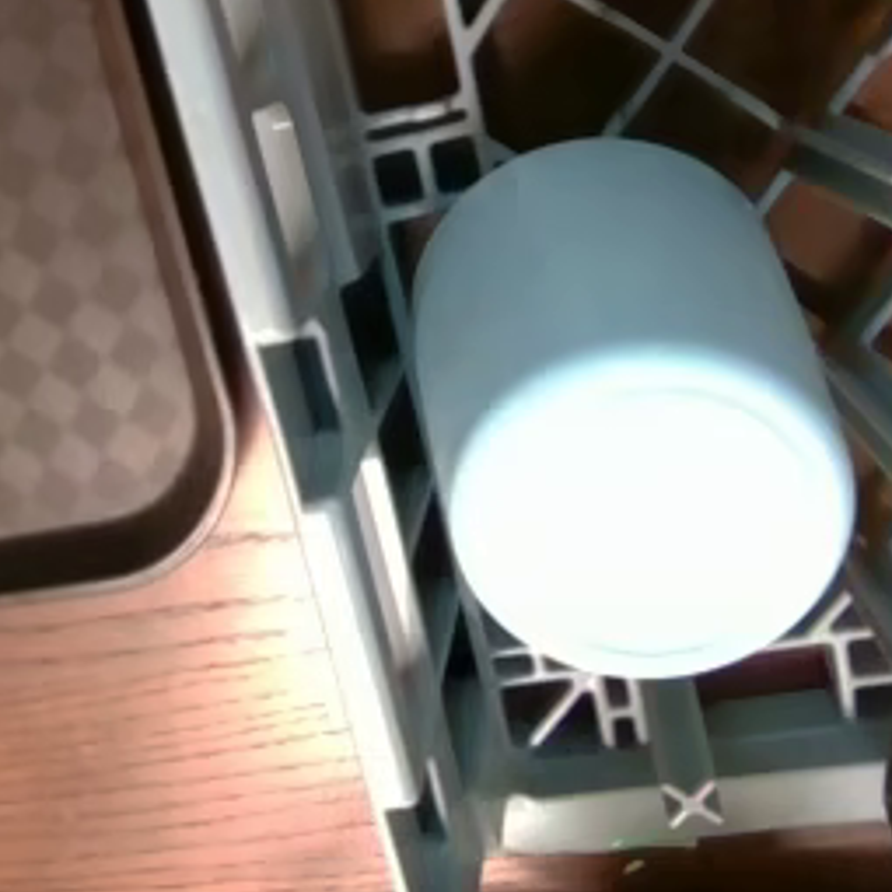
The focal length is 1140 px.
Query: Move the light blue cup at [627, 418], not the camera: which way, horizontally, gets it centred in the image?
Result: left
Query: Is the light blue cup less than 0.04m wide? Answer yes or no.
Result: no
